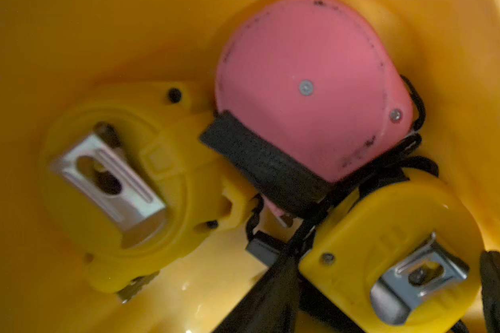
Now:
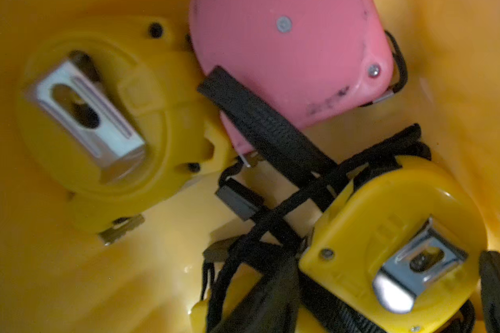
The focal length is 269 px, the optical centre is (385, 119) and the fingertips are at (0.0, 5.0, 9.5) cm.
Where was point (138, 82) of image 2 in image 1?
[160, 148]
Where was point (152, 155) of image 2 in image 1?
[172, 217]
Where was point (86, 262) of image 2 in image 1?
[101, 320]
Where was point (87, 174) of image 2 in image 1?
[108, 238]
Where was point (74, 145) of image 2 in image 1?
[96, 212]
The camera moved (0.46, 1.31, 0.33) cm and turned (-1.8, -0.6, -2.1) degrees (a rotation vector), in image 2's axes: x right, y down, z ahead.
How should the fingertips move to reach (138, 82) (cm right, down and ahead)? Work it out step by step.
Match in image 1: (160, 148)
Lens distortion: small
Without the rotation = (160, 148) rotated by (1.8, 0.6, 2.1) degrees = (165, 131)
Parallax in y = 131 − 82 = 49 px
Pixels from centre = 131 − 119 = 12 px
Depth = (focal length × move down − pixels from centre × move ahead) ÷ parallax = (269 × 1.31 − 12 × 0.33) ÷ 49 = (352.39 − 3.96) ÷ 49 = 348.43 ÷ 49 = 7.1 cm
Right of the camera = (x − centre x) × depth ÷ focal length = (138 − 385) × 7.1 ÷ 269 = -6.5 cm
Down from the camera = (y − centre y) × depth ÷ focal length = (82 − 119) × 7.1 ÷ 269 = -1.0 cm
From the fingertips = (right, down, depth) − fingertips = (-6.5, -1.0, 7.1) − (0.0, 5.0, 9.5) = (-6.5, -6.0, -2.4) cm
Between the fingers? no
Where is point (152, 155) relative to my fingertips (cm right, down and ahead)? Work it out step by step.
Match in image 1: (172, 217)
Lens distortion: small, but non-square pixels can throw off triangulation
Depth ≈ 8.1 cm
Right of the camera = (x − centre x) × depth ÷ focal length = (152 − 385) × 8.1 ÷ 269 = -7.0 cm
Down from the camera = (y − centre y) × depth ÷ focal length = (155 − 119) × 8.1 ÷ 269 = 1.1 cm
From the fingertips = (right, down, depth) − fingertips = (-7.0, 1.1, 8.1) − (0.0, 5.0, 9.5) = (-7.0, -3.9, -1.4) cm
Between the fingers? no
